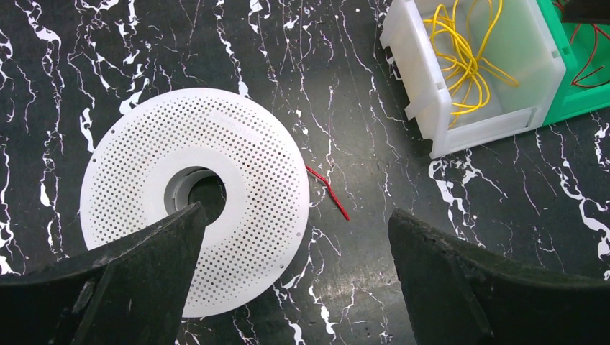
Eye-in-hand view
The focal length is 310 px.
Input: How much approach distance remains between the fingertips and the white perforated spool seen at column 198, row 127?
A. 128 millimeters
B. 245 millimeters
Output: A.
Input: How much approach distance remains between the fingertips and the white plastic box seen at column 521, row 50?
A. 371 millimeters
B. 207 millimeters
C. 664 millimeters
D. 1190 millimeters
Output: B.
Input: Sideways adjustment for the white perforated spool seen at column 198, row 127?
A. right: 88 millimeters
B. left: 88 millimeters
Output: B.
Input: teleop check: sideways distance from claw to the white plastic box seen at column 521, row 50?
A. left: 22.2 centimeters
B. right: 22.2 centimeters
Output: B.
